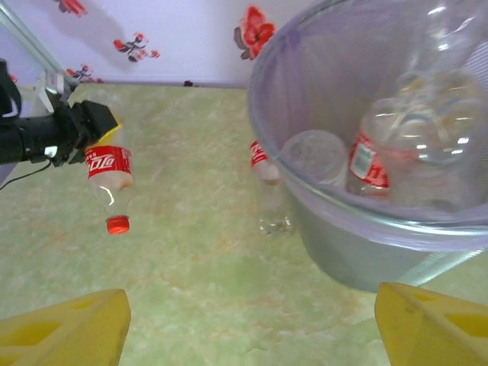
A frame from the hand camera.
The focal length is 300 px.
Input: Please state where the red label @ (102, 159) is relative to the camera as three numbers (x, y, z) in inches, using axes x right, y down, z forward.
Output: [-8.3, -1.4, 17.1]
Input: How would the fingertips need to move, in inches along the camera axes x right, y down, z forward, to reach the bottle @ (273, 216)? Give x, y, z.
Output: [1.7, 0.7, 15.7]
